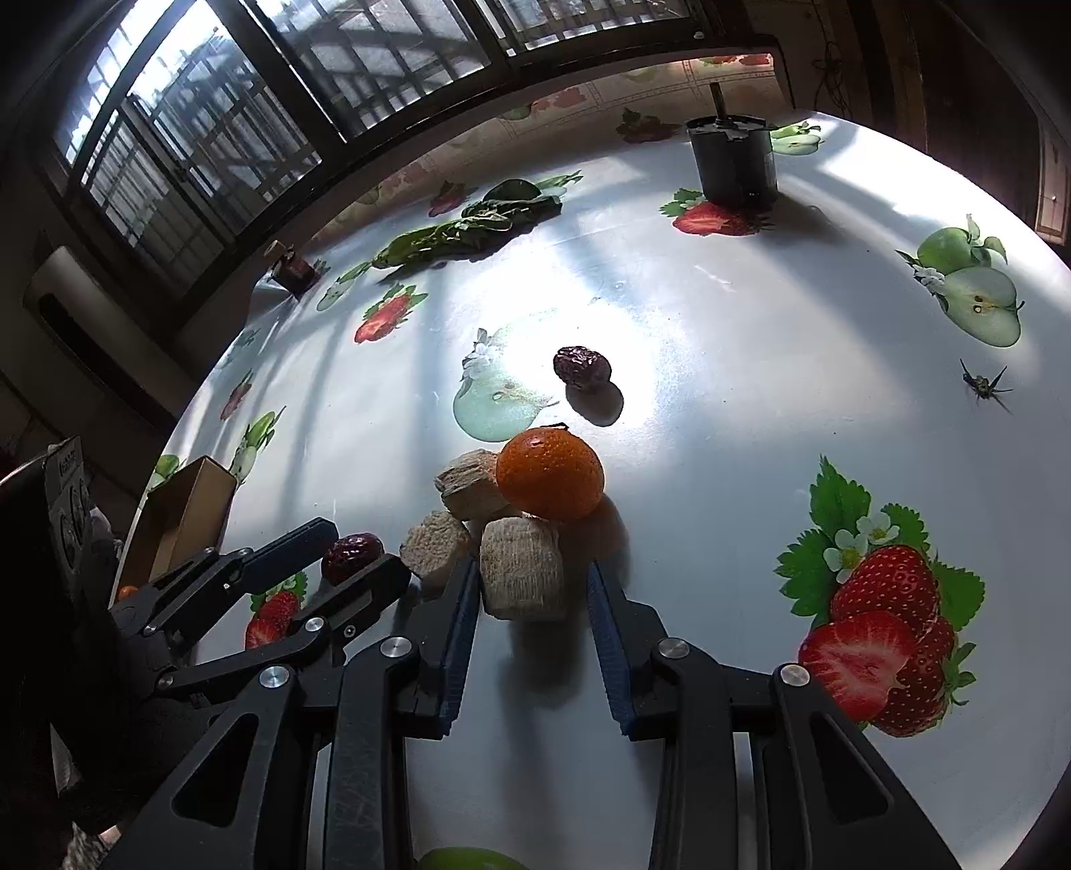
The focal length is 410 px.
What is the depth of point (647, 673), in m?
0.073
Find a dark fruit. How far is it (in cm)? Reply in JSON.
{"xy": [351, 554], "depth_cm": 15.6}
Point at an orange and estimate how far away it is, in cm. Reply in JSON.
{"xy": [548, 472], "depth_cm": 12.0}
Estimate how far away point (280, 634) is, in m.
0.173
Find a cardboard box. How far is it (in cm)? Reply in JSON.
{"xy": [191, 512], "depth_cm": 23.1}
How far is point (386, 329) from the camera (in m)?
0.294
